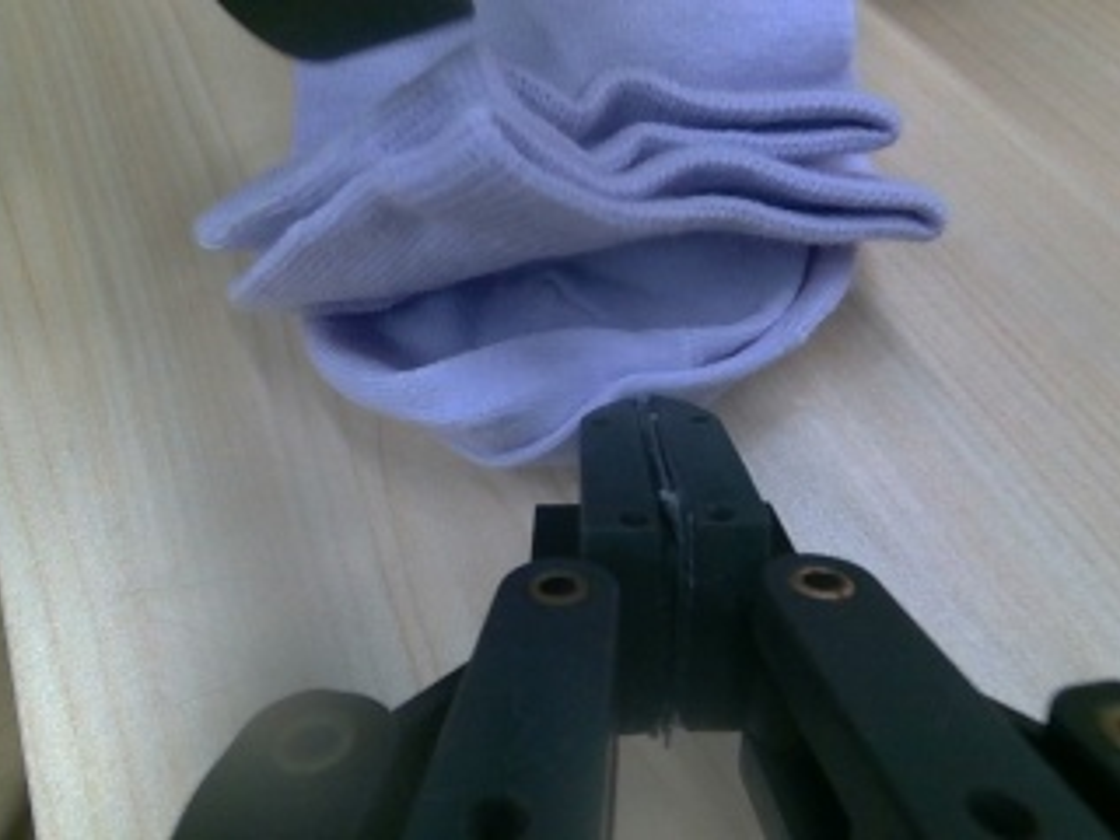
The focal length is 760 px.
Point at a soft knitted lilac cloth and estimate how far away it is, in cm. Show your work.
Location: (568, 201)
Opposite edges: (295, 307), (874, 98)
Size in pixels = √((874 - 295)² + (307 - 98)²) = 616 px
Real size ≈ 8.2 cm
Depth = focal length · real size / size in pixels = 760 · 8.2 / 616 = 10.1 cm
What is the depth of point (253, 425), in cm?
12.8
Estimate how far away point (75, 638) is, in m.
0.116
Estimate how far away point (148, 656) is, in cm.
11.2
